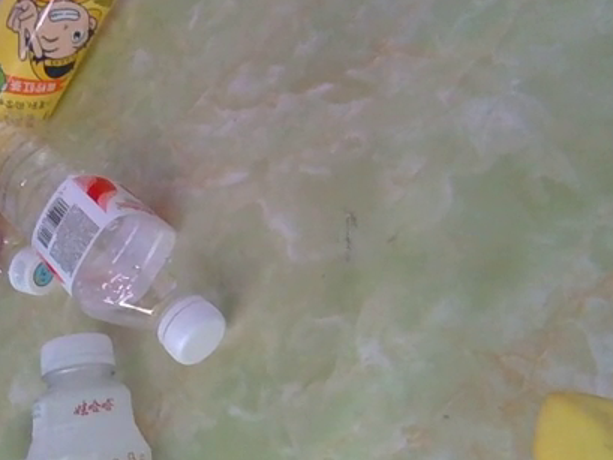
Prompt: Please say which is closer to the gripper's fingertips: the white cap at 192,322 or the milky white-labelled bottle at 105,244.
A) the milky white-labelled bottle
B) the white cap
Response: B

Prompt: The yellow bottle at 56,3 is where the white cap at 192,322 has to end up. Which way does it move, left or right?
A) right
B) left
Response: B

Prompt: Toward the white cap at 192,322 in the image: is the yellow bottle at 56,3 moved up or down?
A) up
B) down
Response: B

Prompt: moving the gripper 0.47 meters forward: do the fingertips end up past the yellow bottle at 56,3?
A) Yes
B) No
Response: A

